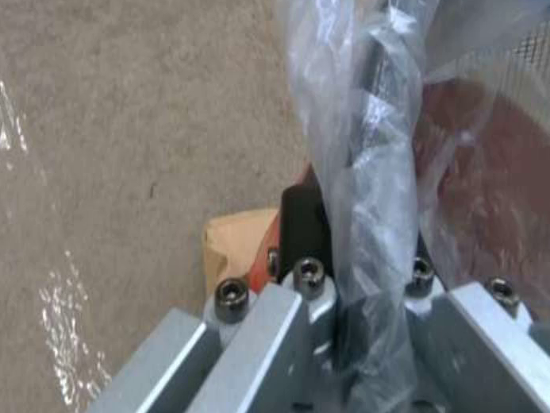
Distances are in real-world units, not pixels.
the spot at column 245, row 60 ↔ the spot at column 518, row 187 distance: 358 mm
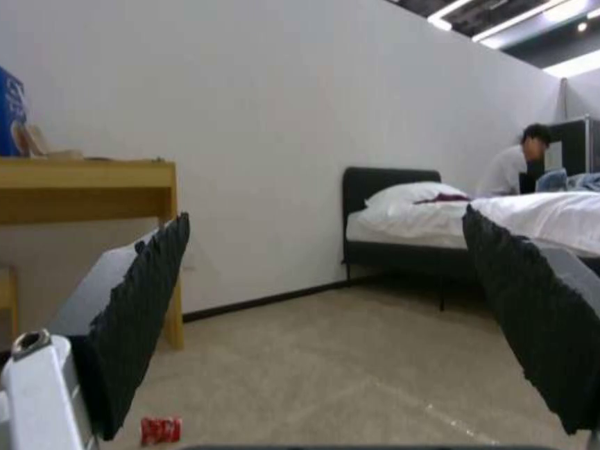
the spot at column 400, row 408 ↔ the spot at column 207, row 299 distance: 1533 mm
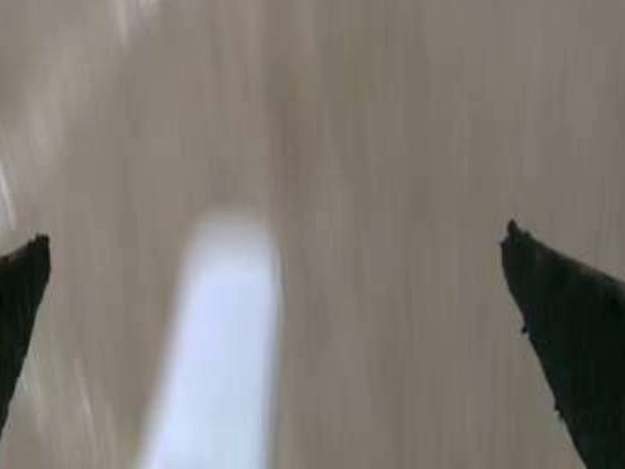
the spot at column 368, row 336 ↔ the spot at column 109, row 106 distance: 277 mm
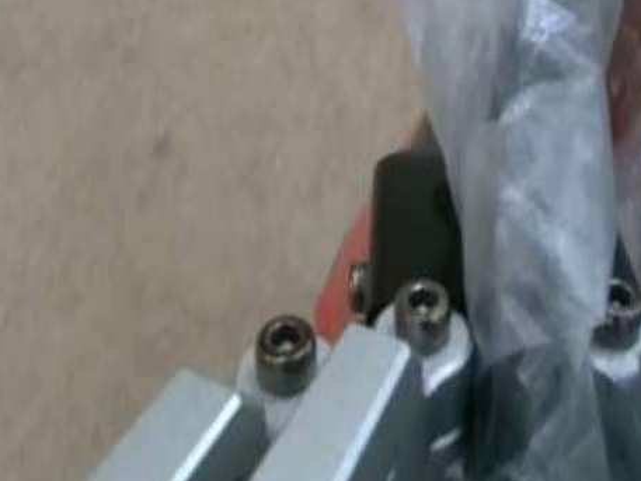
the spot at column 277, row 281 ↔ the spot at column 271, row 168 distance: 55 mm
